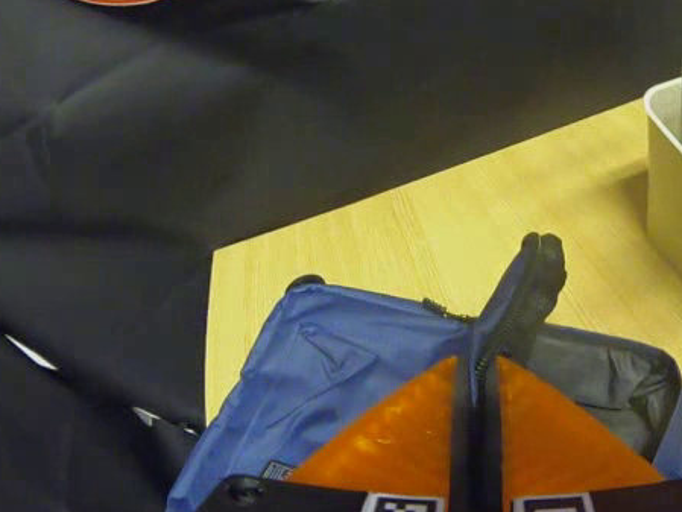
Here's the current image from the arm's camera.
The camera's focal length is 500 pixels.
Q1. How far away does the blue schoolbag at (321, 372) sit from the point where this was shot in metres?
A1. 0.393 m

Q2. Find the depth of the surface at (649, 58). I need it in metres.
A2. 0.520 m

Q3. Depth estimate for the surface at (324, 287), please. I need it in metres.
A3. 0.449 m

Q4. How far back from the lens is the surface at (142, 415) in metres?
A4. 0.760 m

